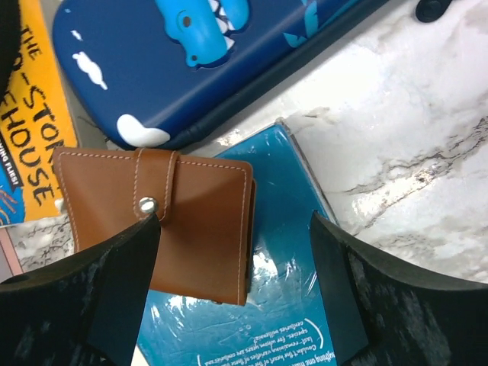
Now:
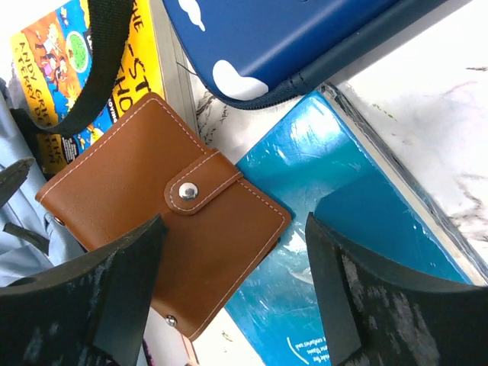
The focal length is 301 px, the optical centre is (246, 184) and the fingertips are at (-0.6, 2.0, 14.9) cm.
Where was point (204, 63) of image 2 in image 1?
[108, 117]
